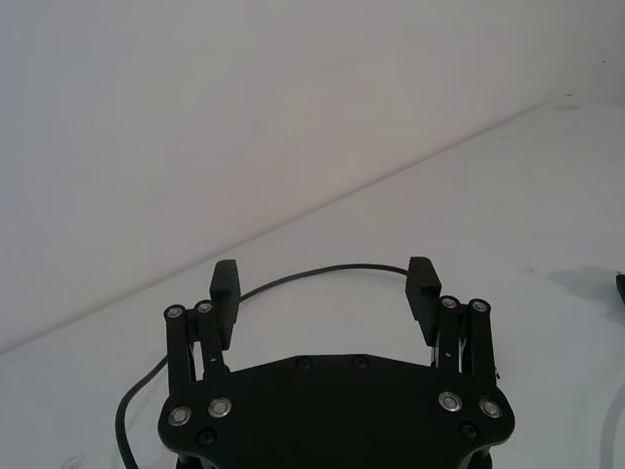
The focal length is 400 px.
The spot at pixel [424, 233] appears at a camera distance of 44.3 cm.
In the depth comparison of the spot at pixel [530, 378] and the spot at pixel [57, 75], the closer one is the spot at pixel [530, 378].
Of the spot at pixel [432, 160] and the spot at pixel [597, 425], nearest the camera position is the spot at pixel [597, 425].
The Euclidean distance from the spot at pixel [587, 123] to the spot at pixel [432, 160] measures 28.8 cm.
The picture puts the spot at pixel [587, 123] at a depth of 65.4 cm.
The distance from the camera to the spot at pixel [73, 87] comes out to 34.0 cm.
